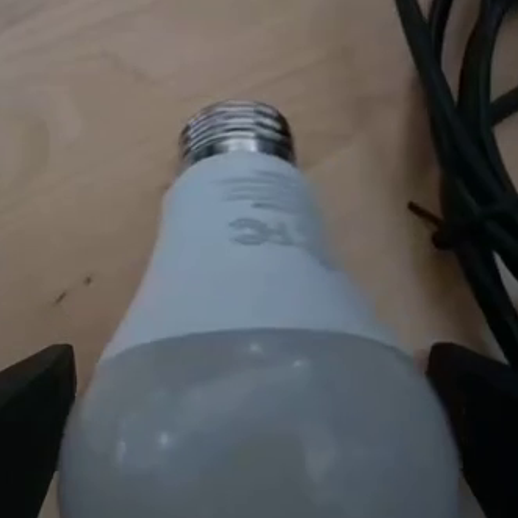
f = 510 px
1. Tell me the sideways offset of the white lightbulb seen at (246, 385) relative to the end effector.
5 mm left
